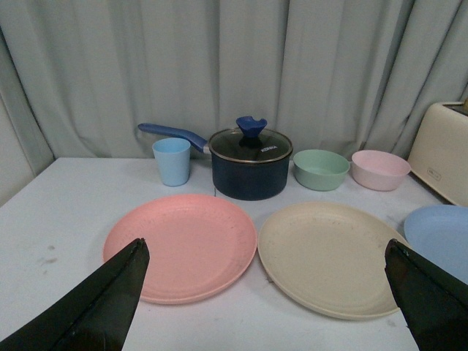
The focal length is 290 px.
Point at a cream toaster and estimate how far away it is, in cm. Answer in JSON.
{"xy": [437, 159], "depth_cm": 59.5}
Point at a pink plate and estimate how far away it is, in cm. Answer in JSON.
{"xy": [200, 237], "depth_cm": 48.6}
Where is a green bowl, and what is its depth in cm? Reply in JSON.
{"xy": [324, 164], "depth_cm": 67.1}
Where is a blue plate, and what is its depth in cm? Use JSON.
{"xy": [436, 229], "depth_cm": 50.8}
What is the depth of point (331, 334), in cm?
34.2
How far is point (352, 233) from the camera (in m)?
0.484
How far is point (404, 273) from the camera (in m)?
0.089
